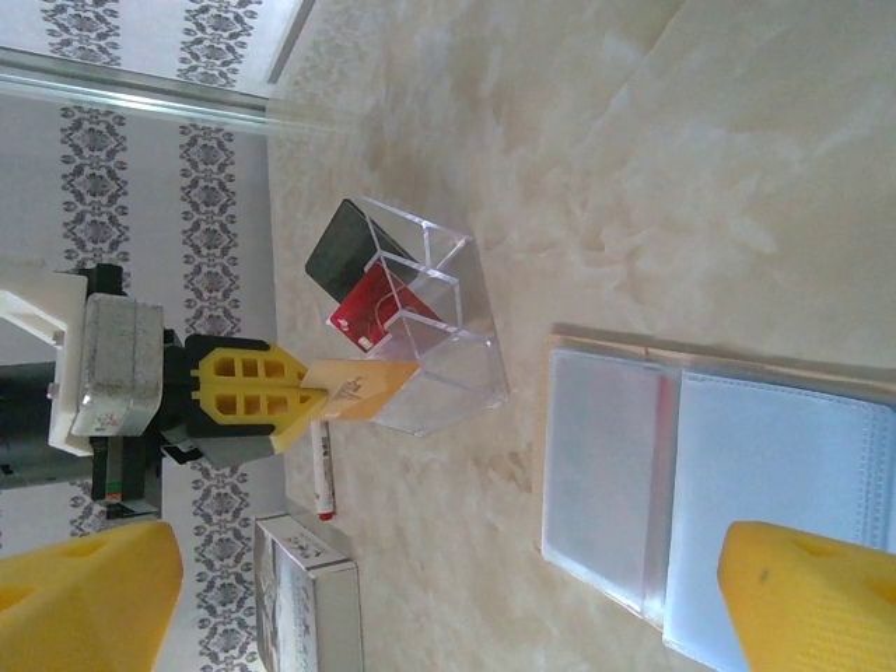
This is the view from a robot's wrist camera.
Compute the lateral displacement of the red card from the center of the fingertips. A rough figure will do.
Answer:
left: 51 millimeters
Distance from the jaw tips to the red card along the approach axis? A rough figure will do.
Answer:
232 millimeters
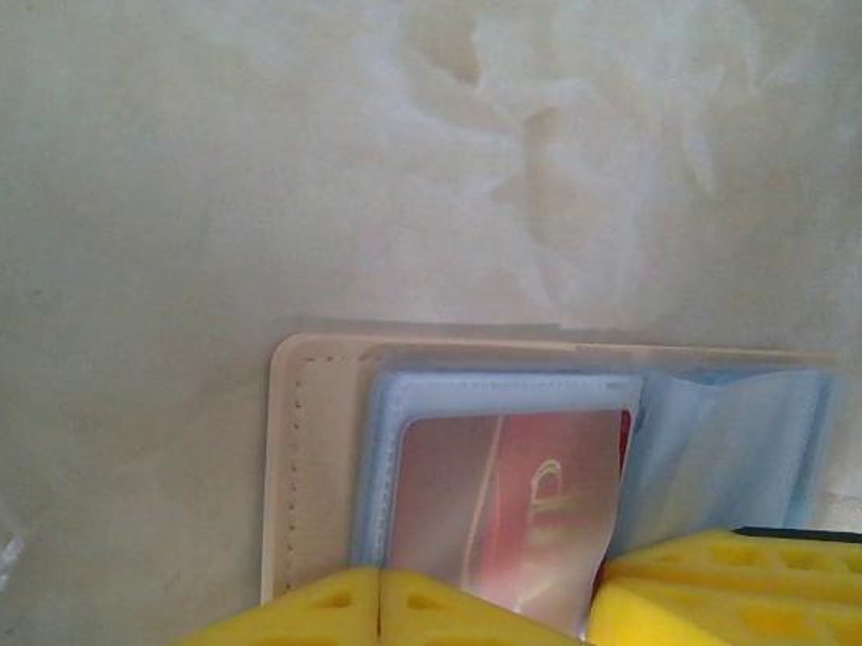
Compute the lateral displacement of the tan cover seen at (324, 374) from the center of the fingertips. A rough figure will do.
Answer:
left: 8 millimeters
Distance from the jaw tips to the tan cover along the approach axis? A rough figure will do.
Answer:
13 millimeters
